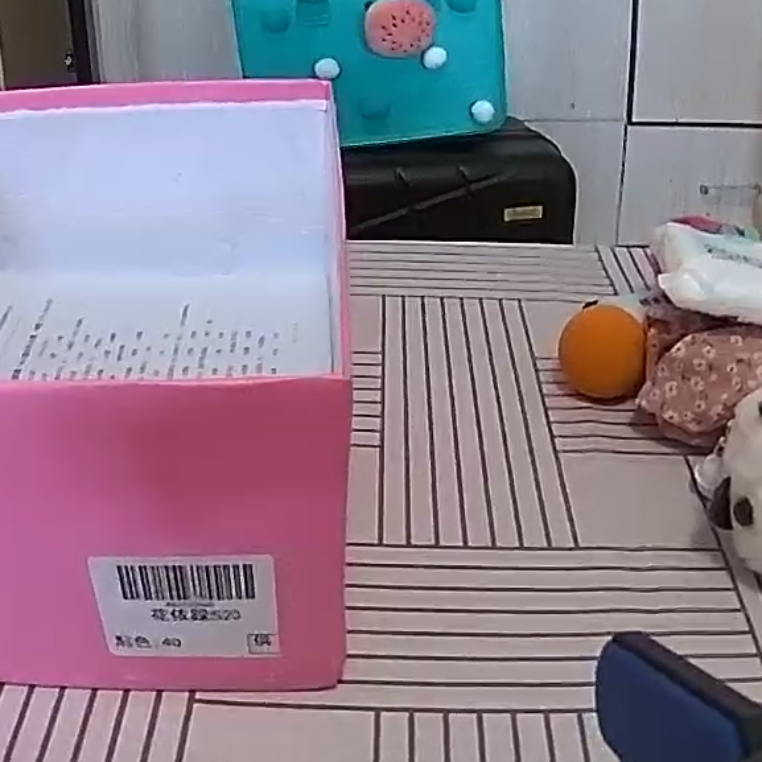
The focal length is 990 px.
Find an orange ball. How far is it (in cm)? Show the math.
Pixel: (598, 344)
Edge pixels: (601, 304), (601, 399)
Size in pixels = 399 - 304 = 95 px
Physical size ≈ 4.1 cm
Distance from the camera = focal length * physical size / size in pixels = 990 * 4.1 / 95 = 42.7 cm
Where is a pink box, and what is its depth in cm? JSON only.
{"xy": [27, 391], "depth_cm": 23.1}
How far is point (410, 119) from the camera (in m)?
1.068
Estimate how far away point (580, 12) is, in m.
1.161
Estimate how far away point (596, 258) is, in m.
0.543
